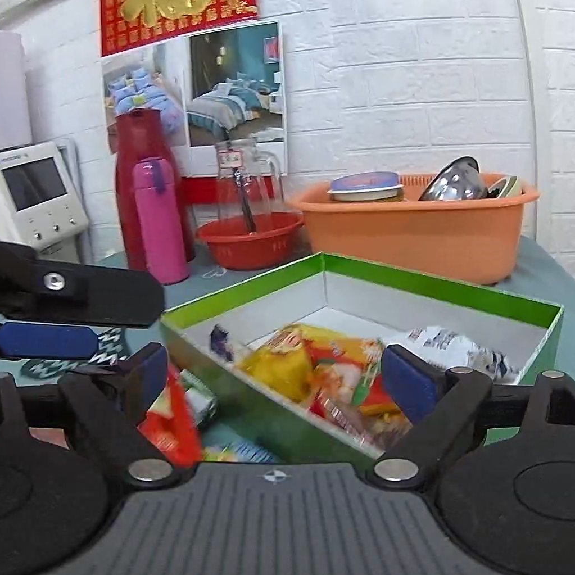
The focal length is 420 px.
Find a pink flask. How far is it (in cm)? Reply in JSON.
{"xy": [153, 173], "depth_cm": 55.8}
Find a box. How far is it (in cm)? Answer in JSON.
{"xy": [356, 298], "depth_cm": 41.2}
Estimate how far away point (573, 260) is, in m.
0.598
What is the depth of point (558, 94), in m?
0.529
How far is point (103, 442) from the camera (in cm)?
6.1
